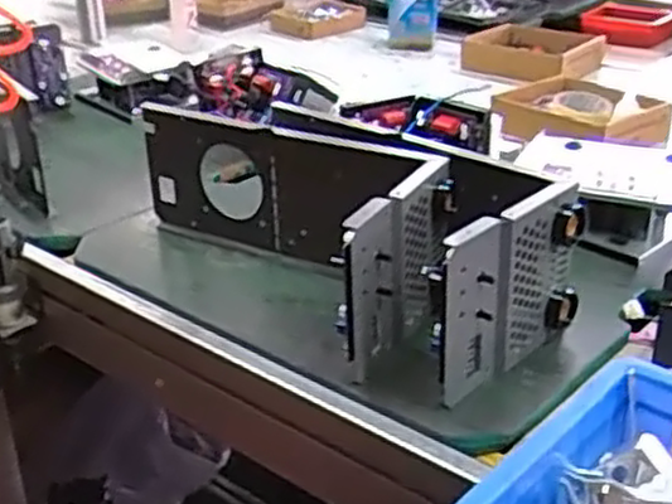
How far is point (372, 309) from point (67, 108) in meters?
0.889

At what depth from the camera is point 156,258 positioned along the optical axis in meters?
1.038

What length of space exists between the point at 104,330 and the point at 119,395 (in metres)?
0.626

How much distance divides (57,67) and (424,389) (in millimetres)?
920

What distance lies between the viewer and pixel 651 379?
559 mm

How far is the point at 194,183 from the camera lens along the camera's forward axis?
1.051m

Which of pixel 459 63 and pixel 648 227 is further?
pixel 459 63

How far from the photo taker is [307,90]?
4.258 feet

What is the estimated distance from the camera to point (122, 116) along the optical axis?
146.6 centimetres

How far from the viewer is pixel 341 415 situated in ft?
2.534

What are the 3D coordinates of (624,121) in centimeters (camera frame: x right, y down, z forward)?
(39.8, -18.0, 126.0)

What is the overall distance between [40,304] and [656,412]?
72.5 centimetres

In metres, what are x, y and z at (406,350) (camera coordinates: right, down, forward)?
(0.066, 0.092, 0.854)

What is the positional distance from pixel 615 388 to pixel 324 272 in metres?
0.460

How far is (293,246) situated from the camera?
1008 millimetres

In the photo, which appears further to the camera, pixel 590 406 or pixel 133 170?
pixel 133 170

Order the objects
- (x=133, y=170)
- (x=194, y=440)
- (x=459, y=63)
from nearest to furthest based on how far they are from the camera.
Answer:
(x=133, y=170) < (x=194, y=440) < (x=459, y=63)

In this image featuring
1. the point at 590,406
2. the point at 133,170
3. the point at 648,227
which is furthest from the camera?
the point at 133,170

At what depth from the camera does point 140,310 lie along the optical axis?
0.932 metres

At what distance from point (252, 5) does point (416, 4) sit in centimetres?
39.2

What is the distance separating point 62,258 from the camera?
1039mm

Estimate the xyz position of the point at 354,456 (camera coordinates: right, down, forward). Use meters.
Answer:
(0.016, 0.172, 0.775)

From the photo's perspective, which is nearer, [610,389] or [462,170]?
[610,389]
